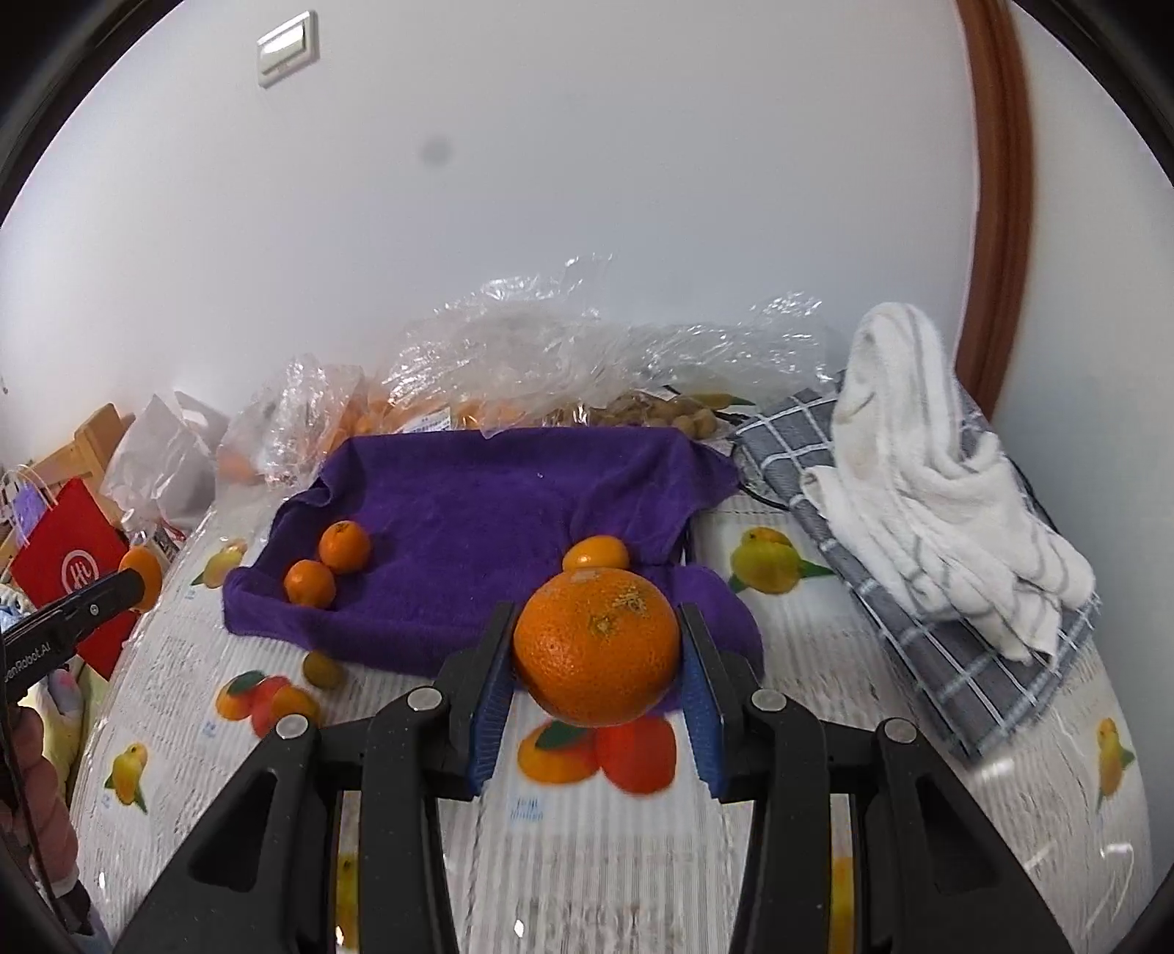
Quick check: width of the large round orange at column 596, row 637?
0.038 meters
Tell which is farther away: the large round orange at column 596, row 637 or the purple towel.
the purple towel
